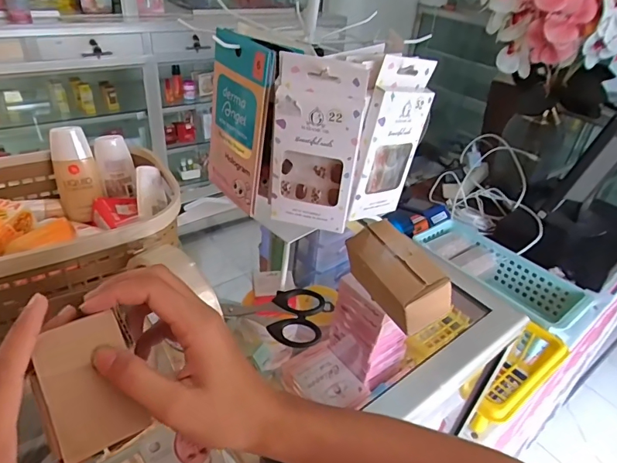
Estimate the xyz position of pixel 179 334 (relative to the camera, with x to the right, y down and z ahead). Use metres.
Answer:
(-0.074, 0.059, 0.250)

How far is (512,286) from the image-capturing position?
0.83 meters

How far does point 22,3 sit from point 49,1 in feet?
0.72

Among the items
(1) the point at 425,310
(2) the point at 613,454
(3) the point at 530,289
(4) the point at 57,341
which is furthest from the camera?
(2) the point at 613,454

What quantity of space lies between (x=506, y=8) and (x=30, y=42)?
53.70 inches

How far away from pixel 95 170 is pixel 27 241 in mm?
109

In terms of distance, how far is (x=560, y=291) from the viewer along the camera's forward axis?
0.77m

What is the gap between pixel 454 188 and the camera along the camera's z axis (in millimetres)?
1096

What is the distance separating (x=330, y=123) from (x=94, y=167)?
0.829 ft

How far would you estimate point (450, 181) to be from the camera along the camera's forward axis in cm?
110.6

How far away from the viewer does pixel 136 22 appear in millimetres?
1623

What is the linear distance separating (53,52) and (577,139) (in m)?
1.74

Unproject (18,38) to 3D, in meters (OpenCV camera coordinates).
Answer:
(-0.889, -0.592, 1.332)

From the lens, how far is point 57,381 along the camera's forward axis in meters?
0.24

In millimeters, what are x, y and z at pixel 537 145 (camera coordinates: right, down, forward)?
(588, -222, 1115)

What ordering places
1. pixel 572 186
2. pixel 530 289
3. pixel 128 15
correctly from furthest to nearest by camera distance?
pixel 128 15
pixel 572 186
pixel 530 289

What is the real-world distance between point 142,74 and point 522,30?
127.6 centimetres

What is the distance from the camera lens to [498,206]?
3.529ft

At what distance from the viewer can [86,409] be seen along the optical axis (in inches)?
9.63

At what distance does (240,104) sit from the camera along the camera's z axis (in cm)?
36.2

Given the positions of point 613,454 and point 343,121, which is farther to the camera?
point 613,454

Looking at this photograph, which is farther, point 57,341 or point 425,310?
point 425,310

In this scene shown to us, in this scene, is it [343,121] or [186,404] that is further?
[343,121]
